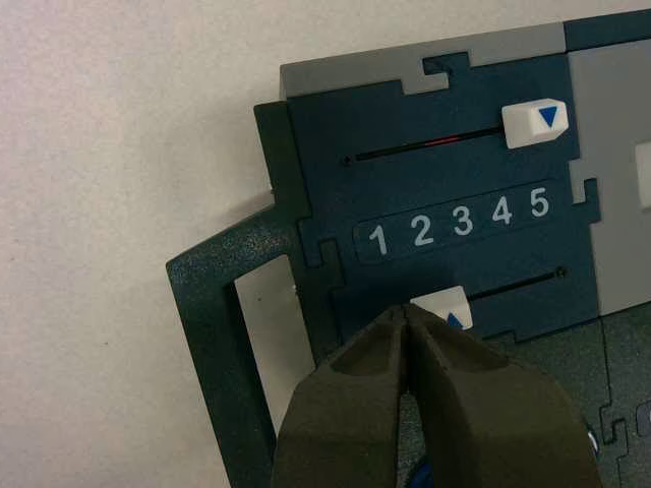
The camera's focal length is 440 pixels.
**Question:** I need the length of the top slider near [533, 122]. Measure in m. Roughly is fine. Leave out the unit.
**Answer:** 0.02

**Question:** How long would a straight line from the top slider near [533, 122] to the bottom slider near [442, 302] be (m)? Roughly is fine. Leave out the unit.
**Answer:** 0.06

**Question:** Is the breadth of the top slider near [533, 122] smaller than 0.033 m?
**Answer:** Yes.

